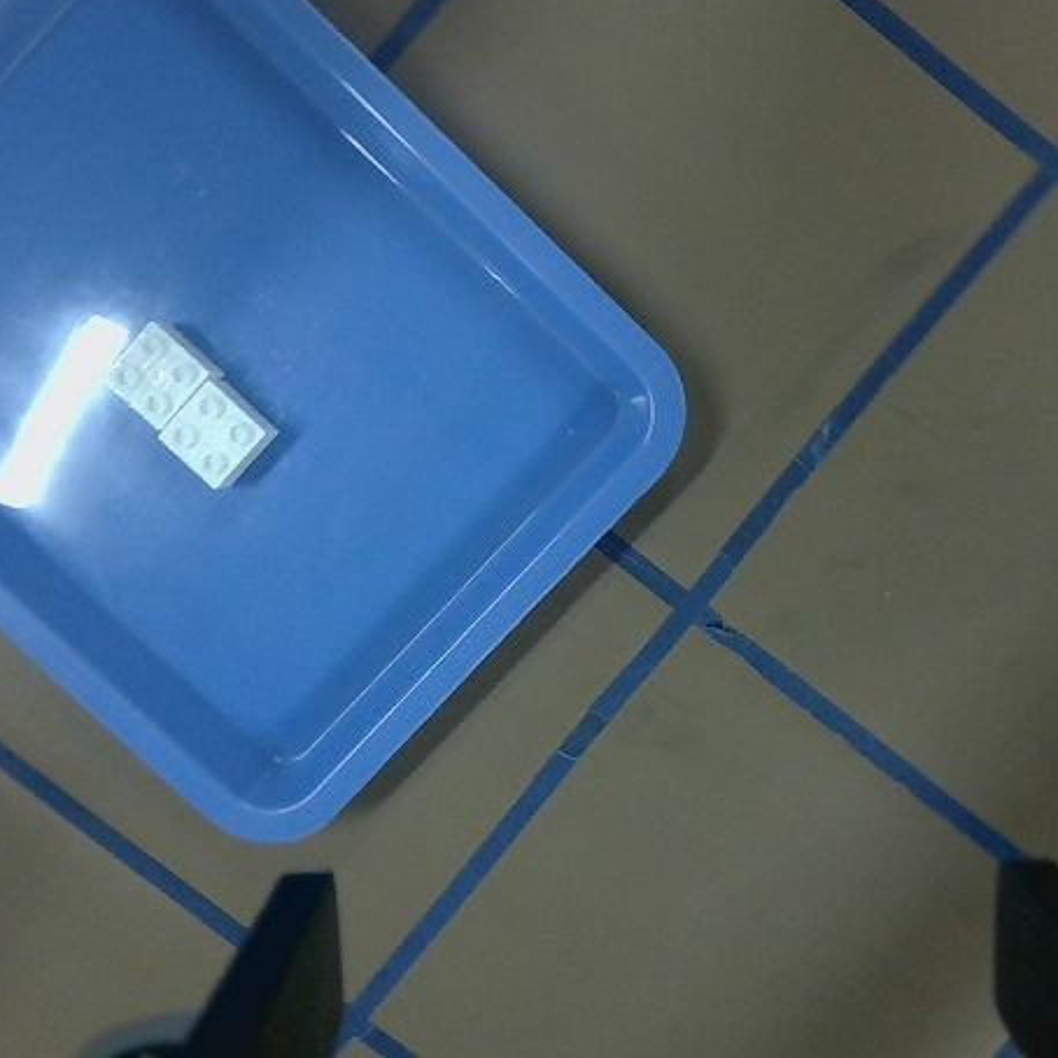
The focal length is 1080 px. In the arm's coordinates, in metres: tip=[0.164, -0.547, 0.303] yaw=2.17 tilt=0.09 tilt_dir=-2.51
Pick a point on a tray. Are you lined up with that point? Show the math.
Tray: pixel (434, 222)
Going straight down, the gripper lands at: (614, 619)
Error right in the picture ≈ -0.071 m
Error up in the picture ≈ 0.169 m
Picture right, in the arm's axes = (cos(yaw), sin(yaw)) = (cos(2.17), sin(2.17)) = (-0.564, 0.826)
Picture up, in the arm's axes = (-sin(yaw), cos(yaw)) = (-0.826, -0.564)
Move = error right × picture right + error up × picture up = -0.071 × (-0.564, 0.826) + 0.169 × (-0.826, -0.564) = (-0.100, -0.154) m
Target = tip + move = (0.164, -0.547) + (-0.100, -0.154) = (0.064, -0.701) m
Length of the move = √((-0.100)² + (-0.154)²) = 0.184 m
Lined up (within 0.02 m)? 0.184 ≥ 0.02, so no
